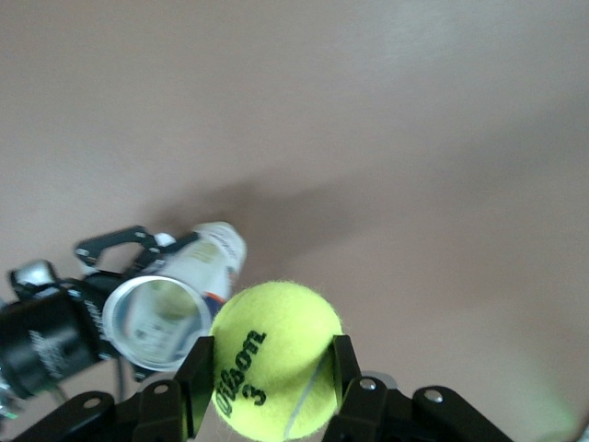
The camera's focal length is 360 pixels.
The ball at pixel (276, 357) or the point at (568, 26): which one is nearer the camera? The ball at pixel (276, 357)
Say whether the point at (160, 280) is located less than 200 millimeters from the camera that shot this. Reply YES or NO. NO
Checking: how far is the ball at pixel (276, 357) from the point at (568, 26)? Around 477 millimeters
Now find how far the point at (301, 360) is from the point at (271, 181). Around 333 millimeters
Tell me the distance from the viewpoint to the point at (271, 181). Around 451 millimeters
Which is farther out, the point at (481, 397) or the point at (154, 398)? The point at (481, 397)
